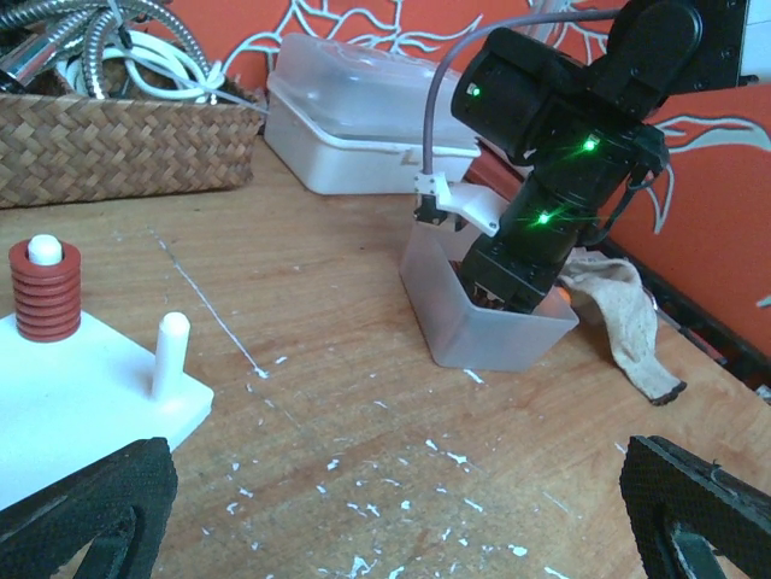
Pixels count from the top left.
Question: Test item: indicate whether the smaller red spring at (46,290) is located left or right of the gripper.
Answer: left

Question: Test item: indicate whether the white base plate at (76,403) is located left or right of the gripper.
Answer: left

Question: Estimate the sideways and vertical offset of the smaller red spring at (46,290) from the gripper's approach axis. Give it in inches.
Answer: 7 in to the left; 1 in down

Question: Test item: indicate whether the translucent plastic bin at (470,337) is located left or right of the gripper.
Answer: right

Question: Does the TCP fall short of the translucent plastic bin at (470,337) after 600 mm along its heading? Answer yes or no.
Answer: no

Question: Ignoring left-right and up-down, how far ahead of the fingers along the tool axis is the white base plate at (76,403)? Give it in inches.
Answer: 5 in

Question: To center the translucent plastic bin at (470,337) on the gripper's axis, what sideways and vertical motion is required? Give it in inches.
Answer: 2 in to the right; 4 in down

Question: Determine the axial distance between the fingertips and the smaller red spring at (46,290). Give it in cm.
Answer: 14 cm

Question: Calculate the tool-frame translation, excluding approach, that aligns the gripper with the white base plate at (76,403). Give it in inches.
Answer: 6 in to the left; 3 in down

